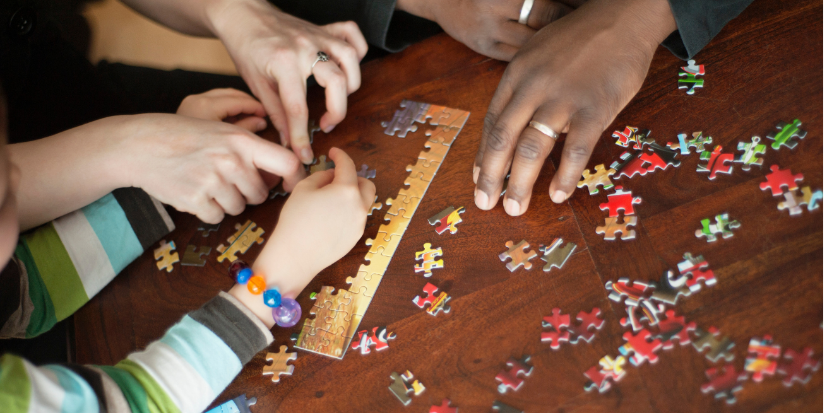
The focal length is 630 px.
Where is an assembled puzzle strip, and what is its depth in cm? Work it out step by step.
Pixel: (387, 239)
Edges: (320, 353), (449, 107)
Span in pixels = sqrt((449 - 320)**2 + (353 - 107)**2) = 278 px
Actual span ~ 18.2 cm
Depth = focal length * actual span / span in pixels = 630 * 18.2 / 278 = 41.2 cm
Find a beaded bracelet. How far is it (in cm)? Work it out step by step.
Pixel: (269, 293)
Edges: (231, 263), (298, 321)
Span in pixels = sqrt((298 - 231)**2 + (321 - 263)**2) = 89 px
Actual span ~ 5.6 cm
Depth = focal length * actual span / span in pixels = 630 * 5.6 / 89 = 39.6 cm
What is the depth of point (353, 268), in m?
0.42
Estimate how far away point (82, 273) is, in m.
0.45
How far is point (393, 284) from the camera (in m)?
0.40
